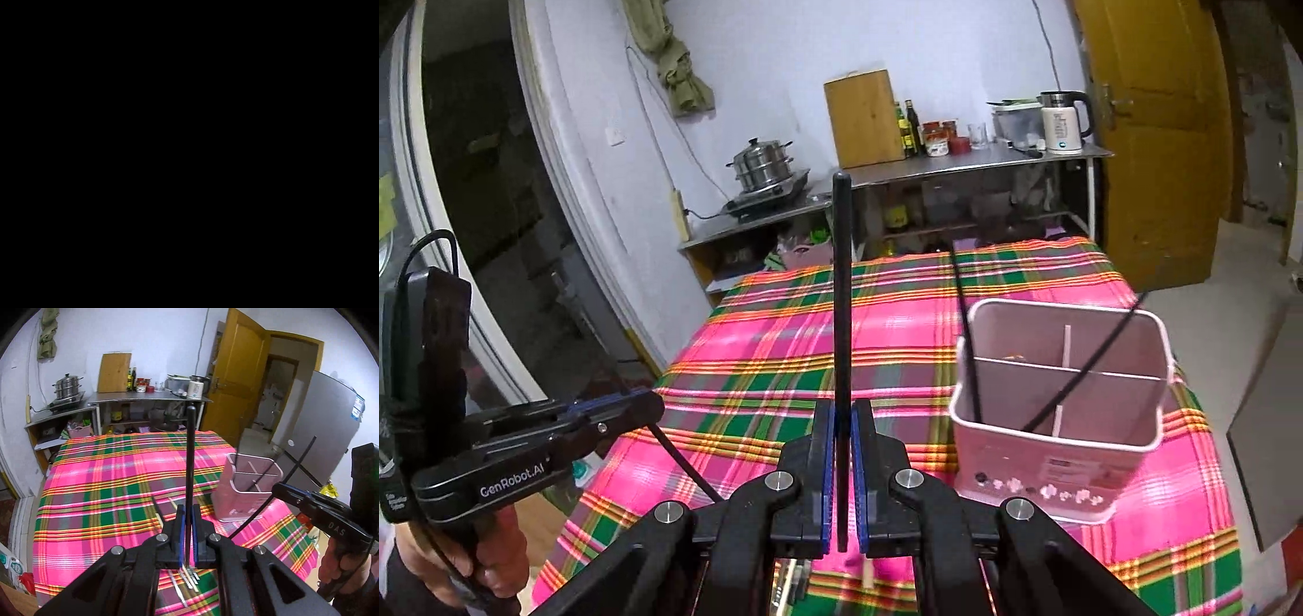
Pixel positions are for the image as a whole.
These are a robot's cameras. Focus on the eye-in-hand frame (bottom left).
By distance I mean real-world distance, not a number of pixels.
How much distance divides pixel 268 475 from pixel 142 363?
1592mm

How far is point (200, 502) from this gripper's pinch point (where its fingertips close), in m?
0.256

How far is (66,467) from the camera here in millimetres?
366

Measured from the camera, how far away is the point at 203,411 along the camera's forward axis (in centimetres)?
158.2

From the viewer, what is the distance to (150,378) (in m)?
1.341

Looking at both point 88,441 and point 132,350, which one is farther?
point 132,350

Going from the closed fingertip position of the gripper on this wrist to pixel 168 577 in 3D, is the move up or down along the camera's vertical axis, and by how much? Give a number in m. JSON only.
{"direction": "down", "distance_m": 0.166}

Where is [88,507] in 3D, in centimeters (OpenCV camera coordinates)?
(-24.4, 8.9, 29.2)

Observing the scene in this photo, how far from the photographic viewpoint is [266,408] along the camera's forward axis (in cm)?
319.9

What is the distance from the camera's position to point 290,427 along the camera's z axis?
2244 mm

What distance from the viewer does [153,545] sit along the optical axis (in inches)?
2.86

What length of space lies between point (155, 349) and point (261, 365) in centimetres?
135.2

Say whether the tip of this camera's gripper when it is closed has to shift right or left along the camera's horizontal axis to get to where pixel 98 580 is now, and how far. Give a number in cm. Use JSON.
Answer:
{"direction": "left", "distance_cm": 4.1}

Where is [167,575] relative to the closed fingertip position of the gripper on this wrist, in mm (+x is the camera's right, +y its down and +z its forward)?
(-37, 164, 92)

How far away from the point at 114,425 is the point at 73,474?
123.8 centimetres

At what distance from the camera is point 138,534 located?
27.8cm

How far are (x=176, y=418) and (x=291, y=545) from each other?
1.647 meters

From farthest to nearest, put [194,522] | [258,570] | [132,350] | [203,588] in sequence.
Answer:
1. [132,350]
2. [203,588]
3. [194,522]
4. [258,570]

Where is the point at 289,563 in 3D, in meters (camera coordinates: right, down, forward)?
(0.268, 0.242, 0.252)

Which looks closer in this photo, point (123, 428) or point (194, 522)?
point (194, 522)

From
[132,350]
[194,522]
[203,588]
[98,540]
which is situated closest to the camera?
[194,522]

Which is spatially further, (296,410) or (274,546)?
(296,410)

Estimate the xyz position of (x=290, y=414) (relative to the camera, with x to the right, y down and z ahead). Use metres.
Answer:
(2.026, -1.094, 2.153)

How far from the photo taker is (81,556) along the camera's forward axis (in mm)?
200

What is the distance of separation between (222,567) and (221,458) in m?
0.523

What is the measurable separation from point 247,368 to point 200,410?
877 mm

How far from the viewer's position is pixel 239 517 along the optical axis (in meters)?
0.346
